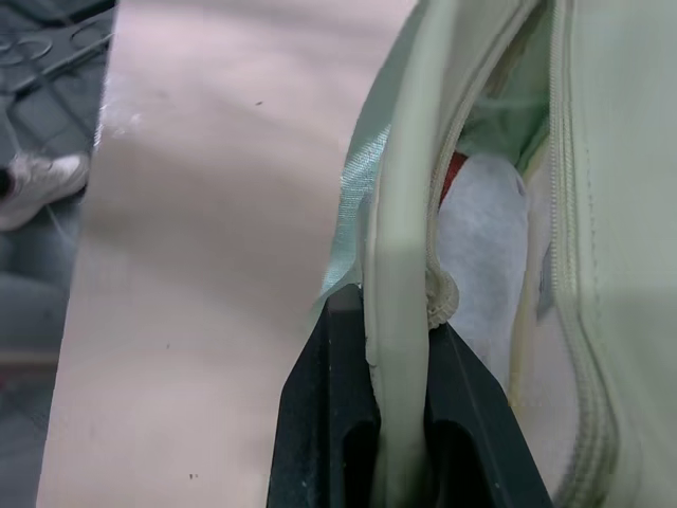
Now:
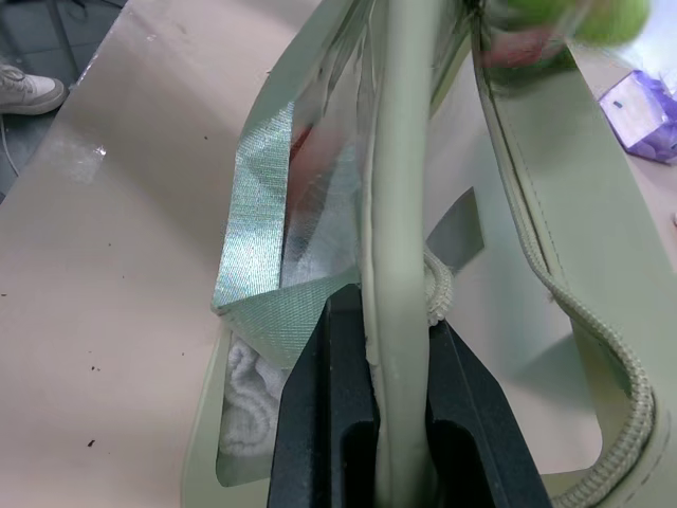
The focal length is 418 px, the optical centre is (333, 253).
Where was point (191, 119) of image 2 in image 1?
[203, 188]
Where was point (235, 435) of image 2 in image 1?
out of view
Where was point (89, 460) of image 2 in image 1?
out of view
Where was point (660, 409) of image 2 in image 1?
out of view
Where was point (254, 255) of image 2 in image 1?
hidden
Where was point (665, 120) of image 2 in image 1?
out of view
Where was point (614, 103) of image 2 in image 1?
out of view
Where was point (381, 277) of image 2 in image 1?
moved
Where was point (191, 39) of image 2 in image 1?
[176, 101]
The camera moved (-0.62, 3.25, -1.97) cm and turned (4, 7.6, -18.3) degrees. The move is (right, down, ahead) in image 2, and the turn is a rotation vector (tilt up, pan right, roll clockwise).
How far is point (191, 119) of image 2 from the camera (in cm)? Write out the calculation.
Same point in image 1: (203, 188)
Lens distortion: small
Corrected for the turn = (203, 188) rotated by (-4, -7.6, 18.3) degrees = (166, 167)
Disparity in y = 167 - 119 = 48 px
Pixels from centre = 167 - 253 = -86 px
Depth = (focal length × move down - pixels from centre × move ahead) / disparity = (418 × 3.25 - (-86) × (-1.97)) / 48 = (1358.5 - 169.42) / 48 = 1189.08 / 48 = 24.8 cm
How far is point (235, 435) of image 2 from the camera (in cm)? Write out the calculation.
Same point in image 1: out of view, so can't triangulate
Estimated depth ≈ 15.0 cm
